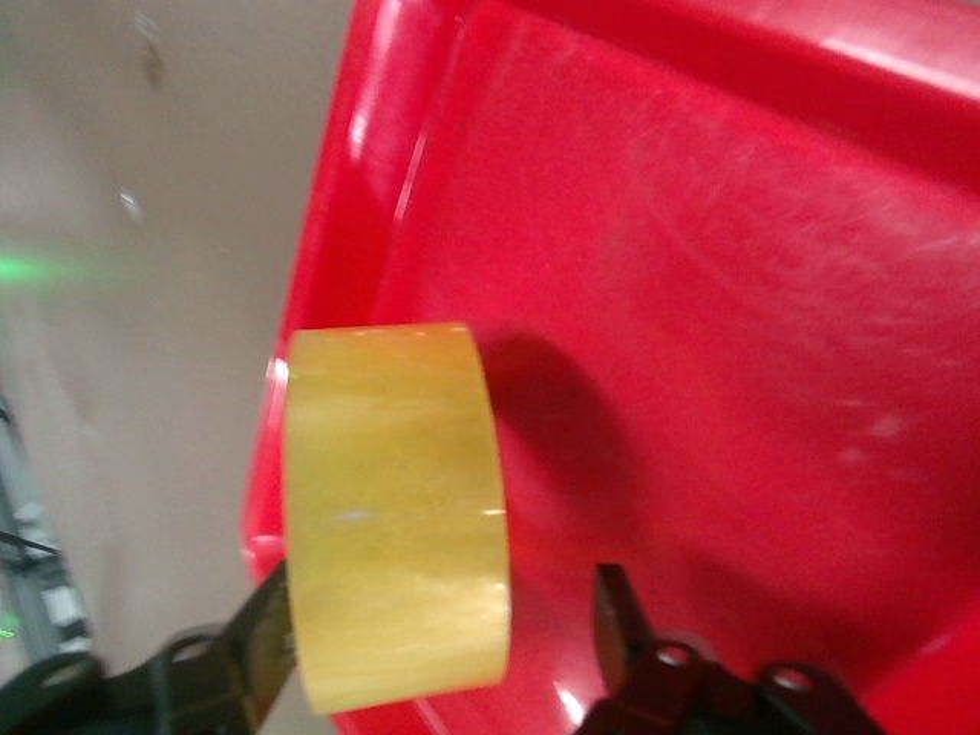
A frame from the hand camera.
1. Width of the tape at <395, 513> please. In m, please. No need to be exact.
~0.05 m
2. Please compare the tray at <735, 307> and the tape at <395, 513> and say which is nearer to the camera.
the tape
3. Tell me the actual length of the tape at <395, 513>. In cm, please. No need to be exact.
~9 cm
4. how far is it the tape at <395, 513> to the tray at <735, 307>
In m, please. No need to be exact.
~0.10 m
